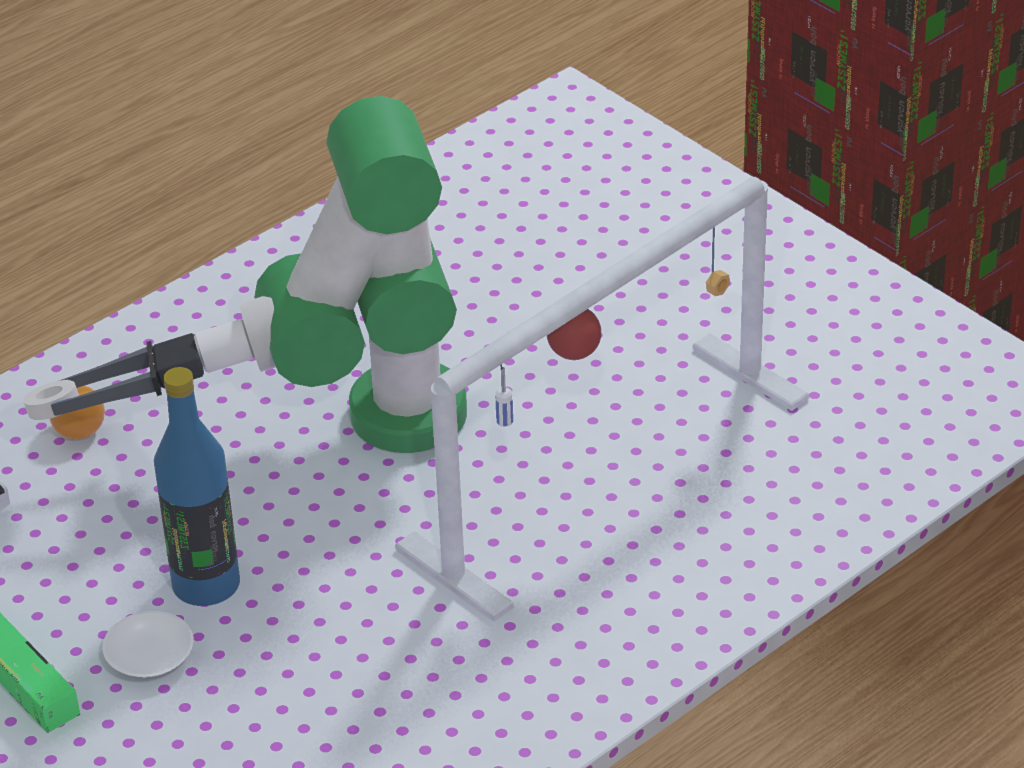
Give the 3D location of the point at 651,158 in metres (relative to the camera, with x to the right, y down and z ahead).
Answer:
(0.182, -0.295, 3.800)

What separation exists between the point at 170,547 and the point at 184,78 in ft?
8.33

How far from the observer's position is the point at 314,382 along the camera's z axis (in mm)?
3281

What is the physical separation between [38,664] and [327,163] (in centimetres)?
237.6

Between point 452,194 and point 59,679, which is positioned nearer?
point 59,679

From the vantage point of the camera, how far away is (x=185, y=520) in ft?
10.22

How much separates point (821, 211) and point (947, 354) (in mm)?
850

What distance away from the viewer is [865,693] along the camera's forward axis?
14.163 ft

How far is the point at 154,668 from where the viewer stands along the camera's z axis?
312.5cm

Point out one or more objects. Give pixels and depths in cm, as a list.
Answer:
- ball (576,337): 313.1 cm

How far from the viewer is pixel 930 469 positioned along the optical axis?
3335 mm

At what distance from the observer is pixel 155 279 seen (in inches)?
201.04

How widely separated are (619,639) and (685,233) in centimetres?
45.3

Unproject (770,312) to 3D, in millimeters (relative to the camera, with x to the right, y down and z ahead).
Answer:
(316, -87, 3555)

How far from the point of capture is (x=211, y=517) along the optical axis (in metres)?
3.12

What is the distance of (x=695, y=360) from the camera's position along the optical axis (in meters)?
3.49

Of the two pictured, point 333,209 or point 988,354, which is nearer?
point 333,209

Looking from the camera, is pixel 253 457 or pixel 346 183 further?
pixel 253 457
